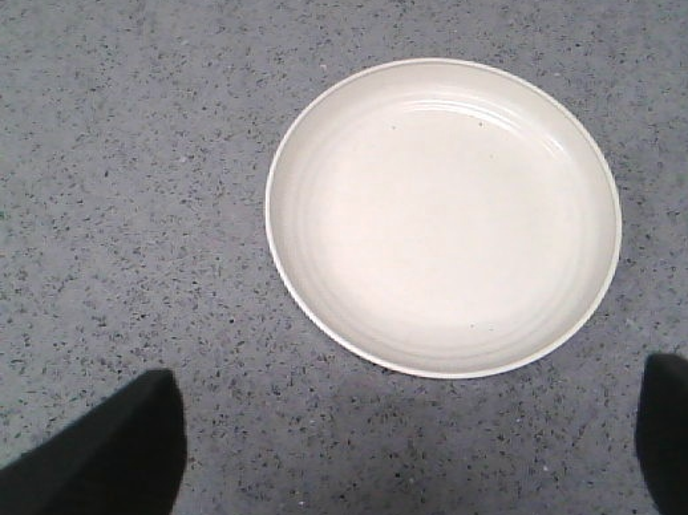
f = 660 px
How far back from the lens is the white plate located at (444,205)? Depth: 15.1 inches.
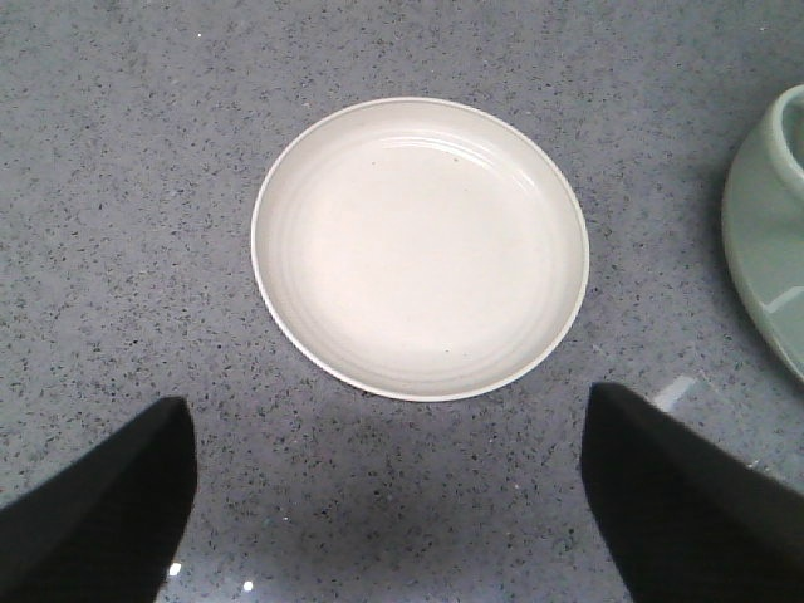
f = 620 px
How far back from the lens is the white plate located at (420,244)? Depth: 14.8 inches.
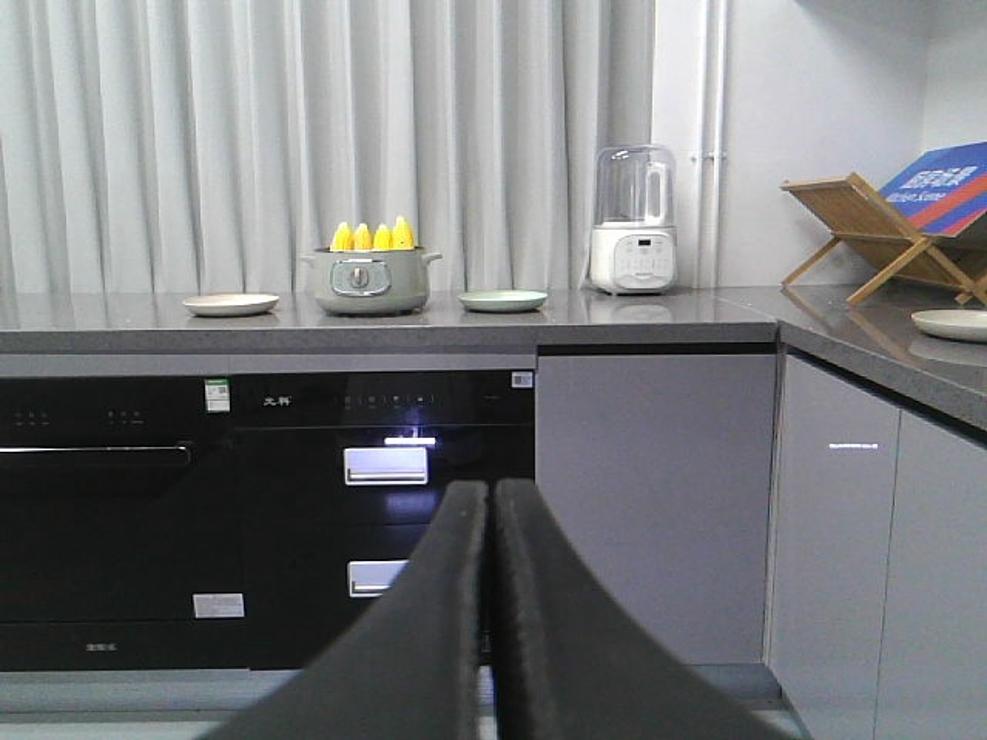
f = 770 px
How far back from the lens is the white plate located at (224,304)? Depth: 63.8 inches.
